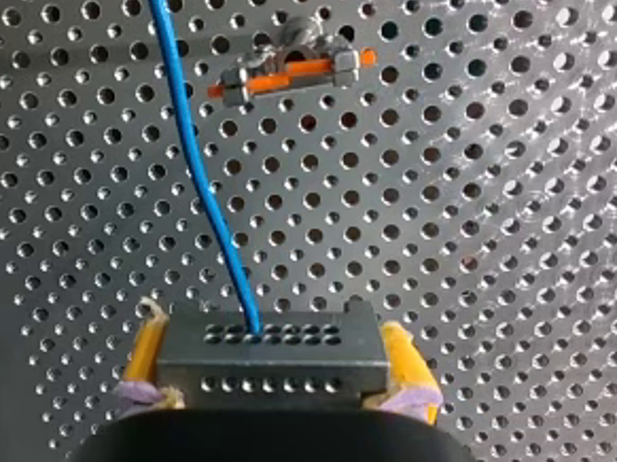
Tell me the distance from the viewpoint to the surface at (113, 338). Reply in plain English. I'd estimate 36.7 cm.
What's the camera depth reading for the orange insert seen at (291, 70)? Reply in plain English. Estimated at 15.3 cm.
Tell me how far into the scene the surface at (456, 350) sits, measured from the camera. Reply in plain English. Approximately 36.2 cm.
